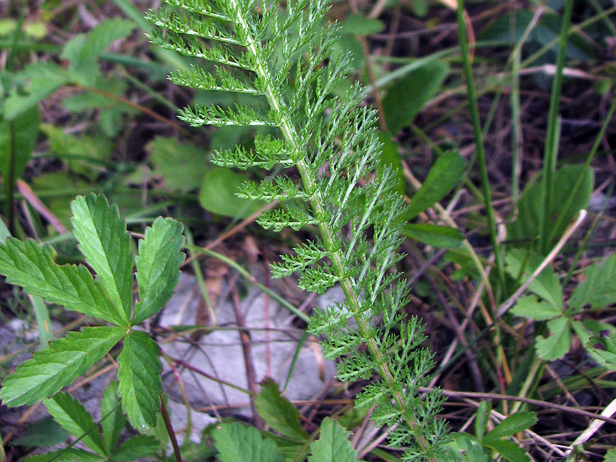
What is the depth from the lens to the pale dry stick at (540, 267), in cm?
29.0
